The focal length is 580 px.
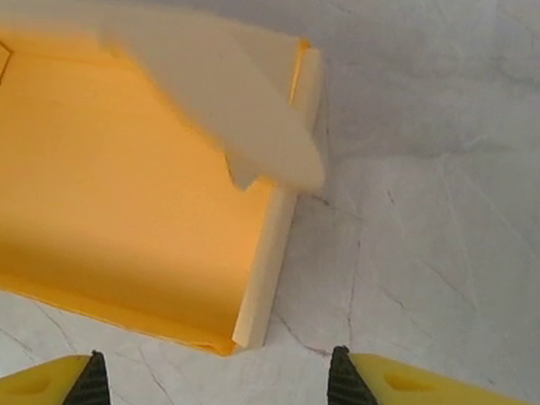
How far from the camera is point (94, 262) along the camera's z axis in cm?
22.6

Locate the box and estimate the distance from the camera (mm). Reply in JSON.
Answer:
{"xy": [98, 195], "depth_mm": 232}

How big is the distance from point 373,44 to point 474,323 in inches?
4.37

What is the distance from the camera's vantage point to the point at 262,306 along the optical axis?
186 mm

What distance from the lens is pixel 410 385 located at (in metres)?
0.081

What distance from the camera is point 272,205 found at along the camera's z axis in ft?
0.594

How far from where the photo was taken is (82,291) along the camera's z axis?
0.732 ft

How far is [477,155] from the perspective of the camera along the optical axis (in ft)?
0.711

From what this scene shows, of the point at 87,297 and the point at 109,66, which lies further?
the point at 109,66

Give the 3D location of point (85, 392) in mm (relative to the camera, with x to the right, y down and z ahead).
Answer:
(-26, 27, 80)

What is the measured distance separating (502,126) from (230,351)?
128mm

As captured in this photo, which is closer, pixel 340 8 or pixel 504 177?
pixel 504 177

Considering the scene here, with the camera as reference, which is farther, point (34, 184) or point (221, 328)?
point (34, 184)

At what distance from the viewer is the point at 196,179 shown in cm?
22.7

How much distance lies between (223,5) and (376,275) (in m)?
0.131

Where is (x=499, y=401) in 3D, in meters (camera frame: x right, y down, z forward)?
(0.028, 0.025, 0.076)

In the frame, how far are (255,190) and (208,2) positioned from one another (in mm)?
90

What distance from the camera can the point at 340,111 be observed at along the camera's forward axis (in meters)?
0.228
